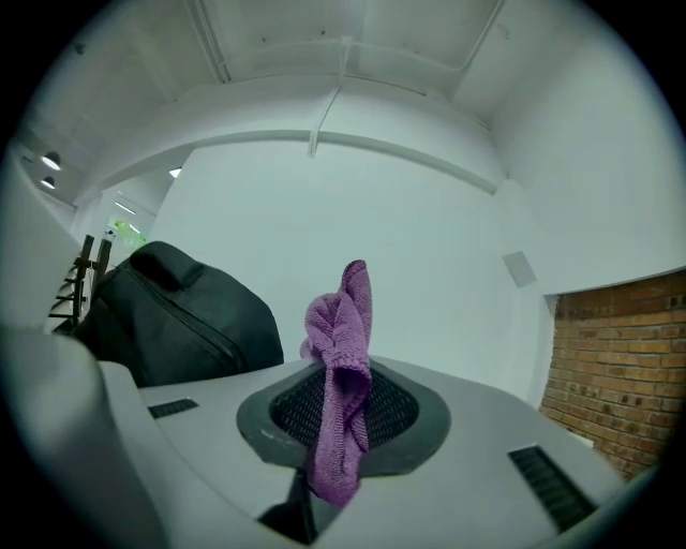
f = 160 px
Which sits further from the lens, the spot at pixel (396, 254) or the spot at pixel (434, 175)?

the spot at pixel (434, 175)

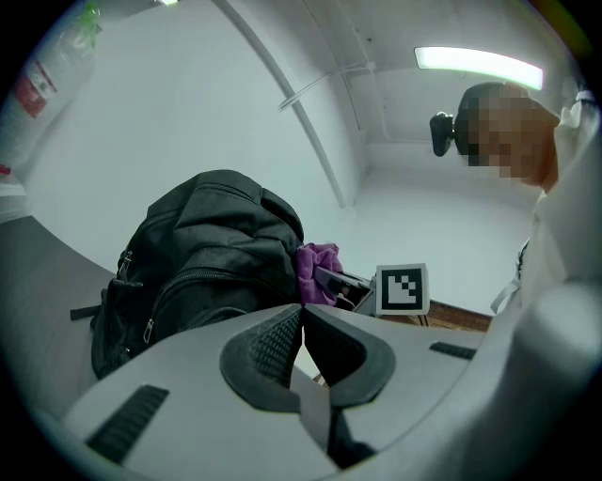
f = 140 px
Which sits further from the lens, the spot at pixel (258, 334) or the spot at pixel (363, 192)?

the spot at pixel (363, 192)

